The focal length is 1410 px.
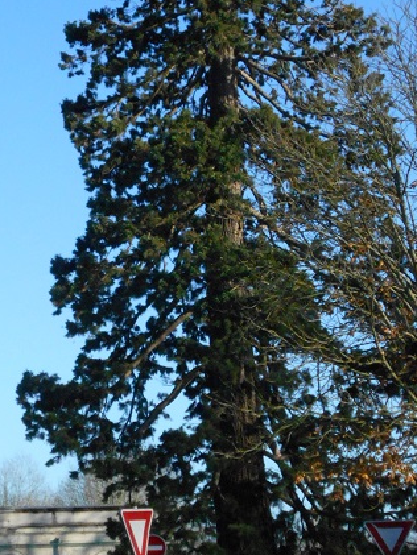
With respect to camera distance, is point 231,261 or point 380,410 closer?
point 380,410

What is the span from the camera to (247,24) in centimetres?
3877

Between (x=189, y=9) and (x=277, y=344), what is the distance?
1557cm

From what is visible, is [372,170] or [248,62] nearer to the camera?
[372,170]

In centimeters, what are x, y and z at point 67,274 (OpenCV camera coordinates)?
(-383, -7, 3835)

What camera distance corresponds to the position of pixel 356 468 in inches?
876

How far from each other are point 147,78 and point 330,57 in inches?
207

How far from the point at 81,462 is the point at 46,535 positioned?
79.9ft

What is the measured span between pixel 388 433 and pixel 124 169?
57.4ft

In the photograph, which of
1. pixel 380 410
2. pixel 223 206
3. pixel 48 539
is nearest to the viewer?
pixel 380 410

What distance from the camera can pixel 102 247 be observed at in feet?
124

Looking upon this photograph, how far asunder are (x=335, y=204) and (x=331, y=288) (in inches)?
55.7

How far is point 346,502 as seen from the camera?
35.7 metres

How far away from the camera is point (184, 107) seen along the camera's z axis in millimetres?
38695

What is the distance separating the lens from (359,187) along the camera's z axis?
2407 cm

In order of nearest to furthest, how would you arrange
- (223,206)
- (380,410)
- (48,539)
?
(380,410)
(223,206)
(48,539)

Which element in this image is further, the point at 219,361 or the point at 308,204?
the point at 219,361

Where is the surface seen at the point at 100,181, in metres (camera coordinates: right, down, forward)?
(-2.95, -2.64, 38.60)

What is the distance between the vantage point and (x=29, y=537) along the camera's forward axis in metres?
60.5

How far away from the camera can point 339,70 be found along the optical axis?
27452 millimetres

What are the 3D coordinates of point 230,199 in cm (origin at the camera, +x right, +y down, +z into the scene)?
(55, -196, 3561)

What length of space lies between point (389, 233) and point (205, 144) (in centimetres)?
1363

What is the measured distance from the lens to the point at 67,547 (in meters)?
60.9
